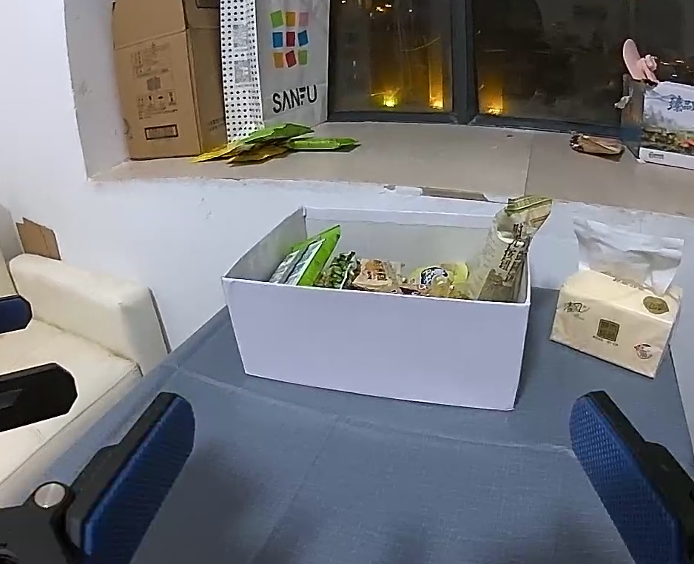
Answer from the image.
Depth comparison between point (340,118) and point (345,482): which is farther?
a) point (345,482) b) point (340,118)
b
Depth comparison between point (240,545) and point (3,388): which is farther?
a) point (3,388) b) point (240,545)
b
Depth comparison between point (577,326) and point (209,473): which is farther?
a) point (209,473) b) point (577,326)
b
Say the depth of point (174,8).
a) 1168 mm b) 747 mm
b
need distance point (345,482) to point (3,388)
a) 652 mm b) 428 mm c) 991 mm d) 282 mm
d
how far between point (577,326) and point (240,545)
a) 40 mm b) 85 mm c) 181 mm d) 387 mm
d
